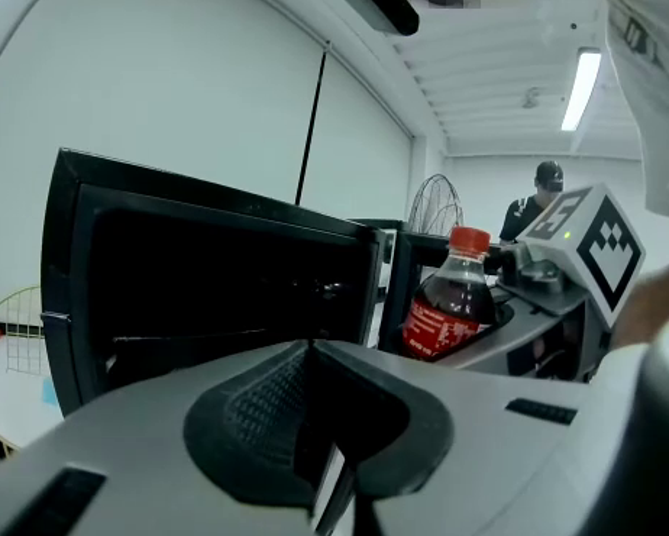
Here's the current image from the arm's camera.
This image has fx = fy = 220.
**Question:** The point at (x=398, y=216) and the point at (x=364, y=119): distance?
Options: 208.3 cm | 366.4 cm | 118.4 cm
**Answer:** 118.4 cm

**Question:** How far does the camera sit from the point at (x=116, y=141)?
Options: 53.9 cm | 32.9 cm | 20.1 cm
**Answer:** 53.9 cm

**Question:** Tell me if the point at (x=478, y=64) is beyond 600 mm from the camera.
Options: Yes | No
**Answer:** Yes

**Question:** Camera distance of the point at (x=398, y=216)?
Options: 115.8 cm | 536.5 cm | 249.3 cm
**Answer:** 249.3 cm

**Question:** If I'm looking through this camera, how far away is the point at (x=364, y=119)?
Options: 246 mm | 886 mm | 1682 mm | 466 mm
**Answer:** 1682 mm

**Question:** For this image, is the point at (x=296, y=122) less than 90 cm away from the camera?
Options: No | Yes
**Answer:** No

